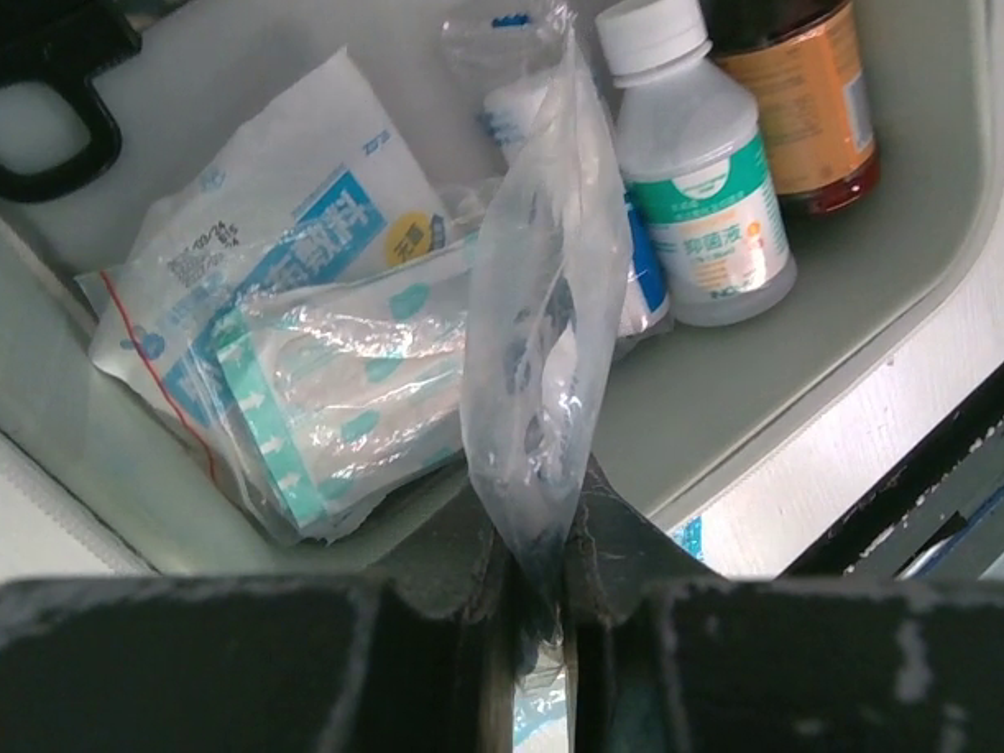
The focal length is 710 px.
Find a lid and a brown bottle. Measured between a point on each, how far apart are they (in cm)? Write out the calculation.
Lid: pixel (653, 30), depth ≈ 19.2 cm
Brown bottle: pixel (782, 5), depth ≈ 20.5 cm
Offset in the image plane ≈ 4.2 cm
Depth offset = 20.5 - 19.2 = 1.3 cm
Total distance = sqrt(offset in the image plane^2 + depth offset^2) = sqrt(4.2^2 + 1.3^2) = 4.4 cm
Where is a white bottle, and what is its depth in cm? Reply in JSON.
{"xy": [690, 157], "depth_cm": 20.2}
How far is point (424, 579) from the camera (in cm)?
7.4
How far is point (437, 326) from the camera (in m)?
0.207
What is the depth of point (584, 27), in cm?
21.5
